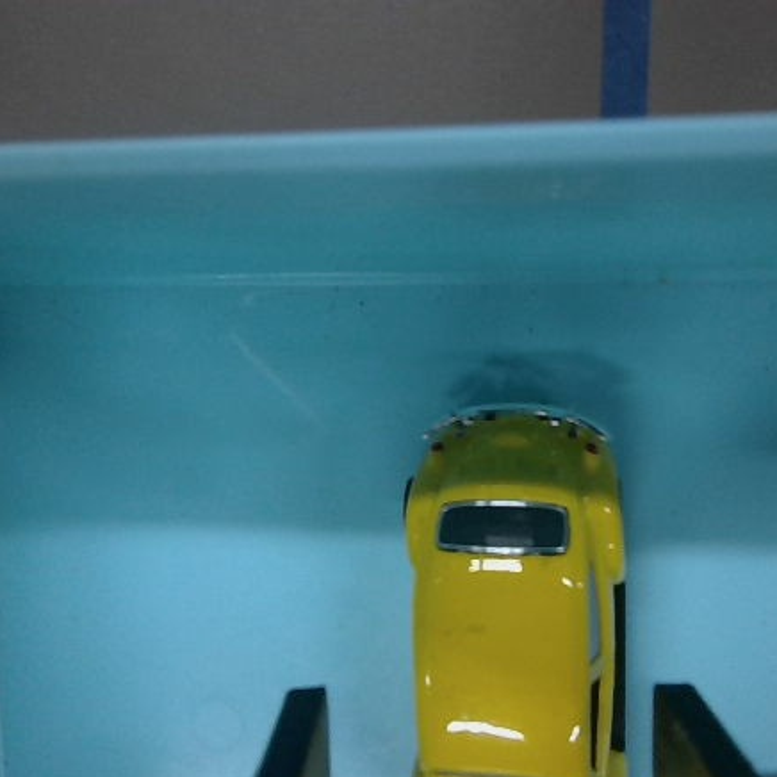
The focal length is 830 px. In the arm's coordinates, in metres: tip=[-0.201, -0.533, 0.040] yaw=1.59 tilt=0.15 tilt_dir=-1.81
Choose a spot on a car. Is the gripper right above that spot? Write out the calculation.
Car: pixel (514, 507)
Going straight down, the gripper lands at: (491, 709)
Error right in the image ≈ 0.006 m
Error up in the image ≈ 0.041 m
Image right, in the arm's axes = (cos(yaw), sin(yaw)) = (cos(1.59), sin(1.59)) = (-0.019, 1.000)
Image up, in the arm's axes = (-sin(yaw), cos(yaw)) = (-1.000, -0.019)
Move = error right · image right + error up · image up = 0.006 · (-0.019, 1.000) + 0.041 · (-1.000, -0.019) = (-0.041, 0.005) m
New position = tip + move = (-0.201, -0.533) + (-0.041, 0.005) = (-0.242, -0.528) m
Length of the move = √((-0.041)² + 0.005²) = 0.041 m
Lined up (within 0.02 m)? 0.041 ≥ 0.02, so no
